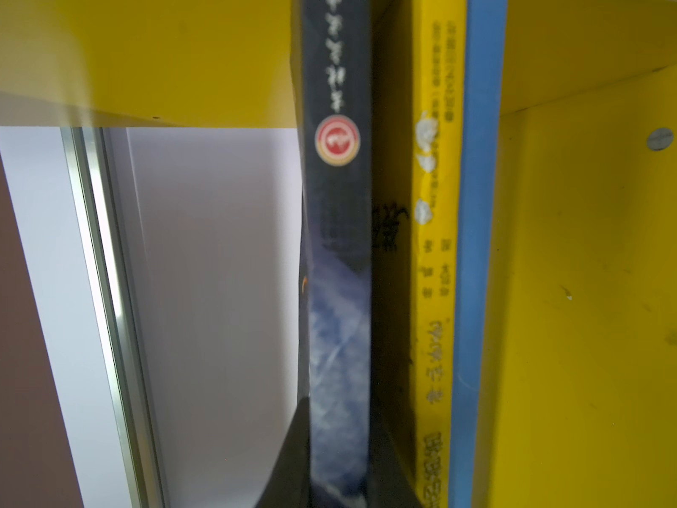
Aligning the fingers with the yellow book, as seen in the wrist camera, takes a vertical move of 4 inches up.
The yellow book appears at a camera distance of 3 inches.
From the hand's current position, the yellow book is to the right.
